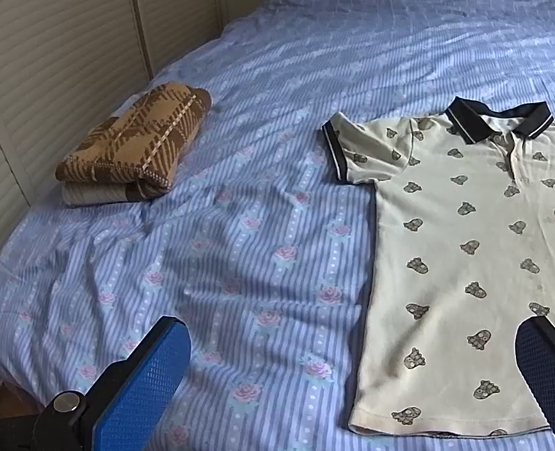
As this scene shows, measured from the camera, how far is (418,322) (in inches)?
12.81

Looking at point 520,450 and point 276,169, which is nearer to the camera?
point 520,450

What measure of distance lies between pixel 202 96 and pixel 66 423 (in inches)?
25.42

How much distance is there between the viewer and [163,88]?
24.73 inches

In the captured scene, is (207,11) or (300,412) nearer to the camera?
(300,412)

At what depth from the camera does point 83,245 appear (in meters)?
0.477

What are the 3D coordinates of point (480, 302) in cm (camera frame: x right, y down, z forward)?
(18.6, 7.5, 32.7)

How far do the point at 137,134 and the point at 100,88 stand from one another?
1.125 metres

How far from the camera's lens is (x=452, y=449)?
0.747ft

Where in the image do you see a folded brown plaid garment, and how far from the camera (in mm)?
(137, 144), 522 mm

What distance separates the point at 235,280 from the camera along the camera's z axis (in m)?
0.403

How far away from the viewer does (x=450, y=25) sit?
938 mm

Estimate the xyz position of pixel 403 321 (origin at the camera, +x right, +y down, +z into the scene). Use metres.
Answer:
(0.109, 0.086, 0.328)

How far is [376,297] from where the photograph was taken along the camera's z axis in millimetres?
346

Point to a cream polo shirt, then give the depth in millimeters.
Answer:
(524, 253), 356 millimeters

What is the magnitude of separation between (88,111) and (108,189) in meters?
1.080

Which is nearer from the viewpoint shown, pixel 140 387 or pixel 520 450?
pixel 140 387

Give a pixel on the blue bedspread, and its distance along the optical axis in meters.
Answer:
[262,247], 0.425 meters

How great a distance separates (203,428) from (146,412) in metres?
0.210

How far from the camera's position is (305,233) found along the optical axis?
434 mm
